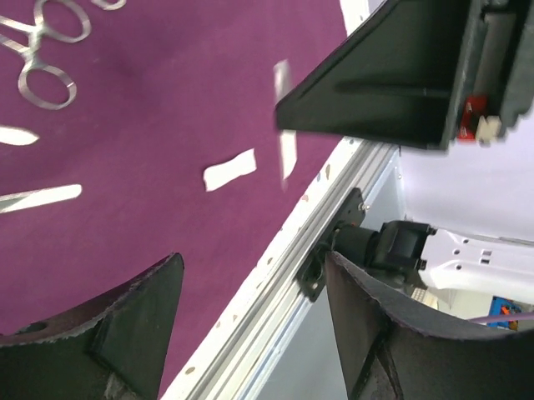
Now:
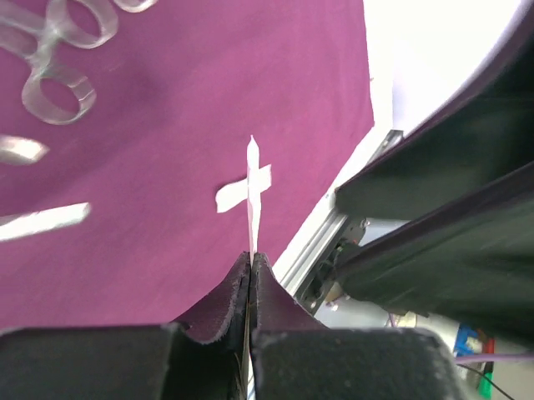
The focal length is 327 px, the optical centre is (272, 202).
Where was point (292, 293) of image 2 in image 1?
[291, 276]
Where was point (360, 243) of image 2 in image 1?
[361, 225]
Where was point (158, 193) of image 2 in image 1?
[147, 172]
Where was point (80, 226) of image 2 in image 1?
[76, 201]
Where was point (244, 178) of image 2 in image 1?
[230, 160]
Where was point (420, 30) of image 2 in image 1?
hidden
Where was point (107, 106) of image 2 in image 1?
[93, 93]
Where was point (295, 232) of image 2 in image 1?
[288, 213]
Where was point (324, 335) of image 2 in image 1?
on the gripper
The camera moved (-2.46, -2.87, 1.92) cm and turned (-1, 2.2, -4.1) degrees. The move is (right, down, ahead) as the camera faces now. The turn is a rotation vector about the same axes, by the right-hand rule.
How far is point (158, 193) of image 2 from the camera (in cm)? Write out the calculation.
Match in image 1: (147, 172)
Lens distortion: small
Without the rotation = (147, 172) rotated by (1, -2.2, 4.1) degrees = (135, 156)
Parallax in y = 156 - 193 = -37 px
Pixels from centre = 156 - 202 = -46 px
Depth = (focal length * move down - pixels from centre * move ahead) / parallax = (327 * (-2.87) - (-46) * 1.92) / (-37) = (-938.49 - (-88.32)) / (-37) = -850.17 / (-37) = 23.0 cm
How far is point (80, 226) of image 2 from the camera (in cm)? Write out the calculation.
Match in image 1: (76, 201)
Lens distortion: small
Without the rotation = (76, 201) rotated by (1, -2.2, 4.1) degrees = (59, 180)
Parallax in y = 180 - 226 = -46 px
Pixels from centre = 180 - 202 = -22 px
Depth = (focal length * move down - pixels from centre * move ahead) / parallax = (327 * (-2.87) - (-22) * 1.92) / (-46) = (-938.49 - (-42.24)) / (-46) = -896.25 / (-46) = 19.5 cm
